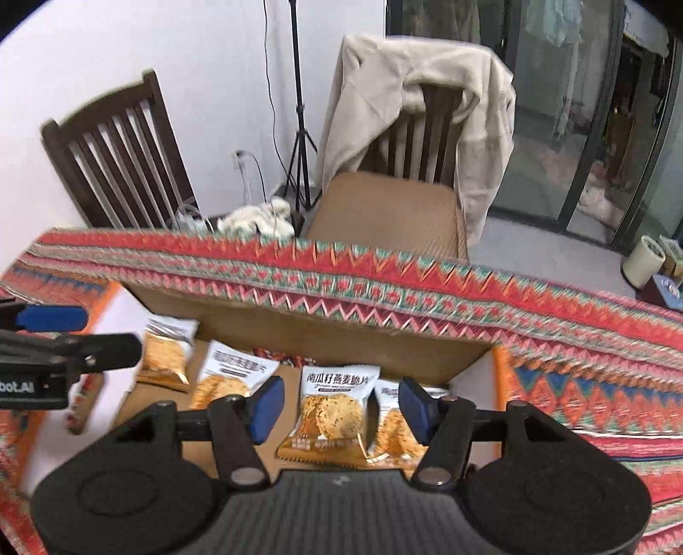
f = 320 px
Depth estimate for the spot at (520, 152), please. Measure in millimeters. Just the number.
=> 1414
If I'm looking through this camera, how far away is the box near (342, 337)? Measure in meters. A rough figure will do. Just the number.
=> 0.23
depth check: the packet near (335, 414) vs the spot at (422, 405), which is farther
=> packet near (335, 414)
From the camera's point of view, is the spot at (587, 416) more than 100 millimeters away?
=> Yes
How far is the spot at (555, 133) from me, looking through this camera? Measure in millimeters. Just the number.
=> 1256
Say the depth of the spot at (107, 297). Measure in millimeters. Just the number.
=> 231
